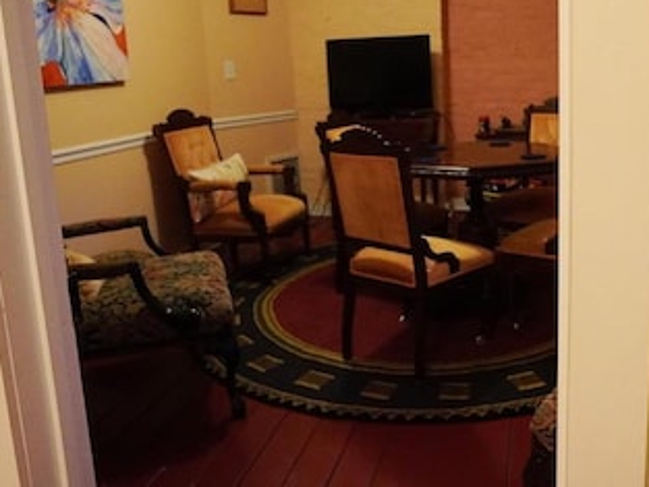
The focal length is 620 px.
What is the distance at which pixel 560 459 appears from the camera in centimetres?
80

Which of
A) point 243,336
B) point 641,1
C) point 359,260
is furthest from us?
point 243,336

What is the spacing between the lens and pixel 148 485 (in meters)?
2.19

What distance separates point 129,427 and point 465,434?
1233 mm

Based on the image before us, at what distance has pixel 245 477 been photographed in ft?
7.11

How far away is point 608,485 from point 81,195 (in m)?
3.26

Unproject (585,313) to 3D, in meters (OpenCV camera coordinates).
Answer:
(0.31, 0.08, 0.72)

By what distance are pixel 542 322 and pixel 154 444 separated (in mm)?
1771

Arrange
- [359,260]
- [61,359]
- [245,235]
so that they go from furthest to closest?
1. [245,235]
2. [359,260]
3. [61,359]

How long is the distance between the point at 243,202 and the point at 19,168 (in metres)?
2.74

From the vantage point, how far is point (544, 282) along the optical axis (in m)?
3.33

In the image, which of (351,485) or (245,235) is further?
(245,235)

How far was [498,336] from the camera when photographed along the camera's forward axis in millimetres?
2888

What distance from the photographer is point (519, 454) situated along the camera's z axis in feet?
6.87

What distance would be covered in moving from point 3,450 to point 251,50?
421 centimetres

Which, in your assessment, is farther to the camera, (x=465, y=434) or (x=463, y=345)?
(x=463, y=345)

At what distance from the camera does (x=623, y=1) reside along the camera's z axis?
0.60 metres

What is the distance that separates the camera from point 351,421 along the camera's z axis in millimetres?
2390

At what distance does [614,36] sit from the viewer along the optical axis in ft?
2.00

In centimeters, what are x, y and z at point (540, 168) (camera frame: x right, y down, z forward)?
(104, -36, 284)

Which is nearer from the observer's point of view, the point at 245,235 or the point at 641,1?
the point at 641,1

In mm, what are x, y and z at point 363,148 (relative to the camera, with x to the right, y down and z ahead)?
(162, -375, 2381)

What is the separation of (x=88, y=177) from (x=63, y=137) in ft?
0.86
